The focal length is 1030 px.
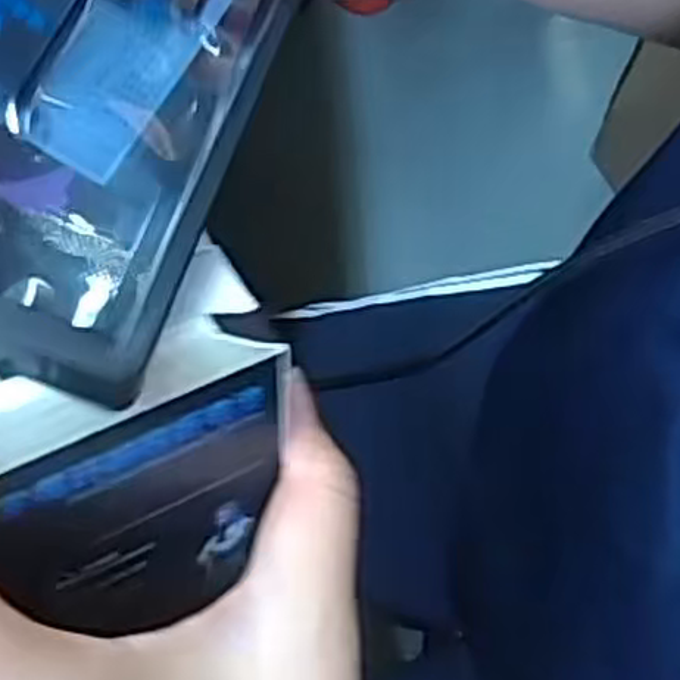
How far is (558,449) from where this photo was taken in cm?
33.1

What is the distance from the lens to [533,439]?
1.154 ft

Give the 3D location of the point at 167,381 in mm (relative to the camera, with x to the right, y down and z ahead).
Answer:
(-33, 8, 199)

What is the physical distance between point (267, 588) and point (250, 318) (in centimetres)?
5.4

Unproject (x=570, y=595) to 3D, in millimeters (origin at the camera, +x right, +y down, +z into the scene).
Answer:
(69, 76, 326)

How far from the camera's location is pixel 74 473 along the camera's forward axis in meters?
0.190

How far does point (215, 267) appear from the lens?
0.218 m

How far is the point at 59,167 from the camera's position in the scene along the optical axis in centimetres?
21.2

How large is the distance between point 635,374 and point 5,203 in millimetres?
178

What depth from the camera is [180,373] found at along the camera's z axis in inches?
7.94

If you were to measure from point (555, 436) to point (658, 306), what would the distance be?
0.066 metres

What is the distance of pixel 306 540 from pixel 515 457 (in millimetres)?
168

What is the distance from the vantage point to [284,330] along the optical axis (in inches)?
24.27

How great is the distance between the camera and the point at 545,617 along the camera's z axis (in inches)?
13.54

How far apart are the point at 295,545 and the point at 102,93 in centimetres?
10.6

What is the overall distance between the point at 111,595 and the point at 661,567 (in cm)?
14.7

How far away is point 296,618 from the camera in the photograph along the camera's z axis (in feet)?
0.689

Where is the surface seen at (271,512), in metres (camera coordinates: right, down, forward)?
(-0.015, 0.036, 0.221)
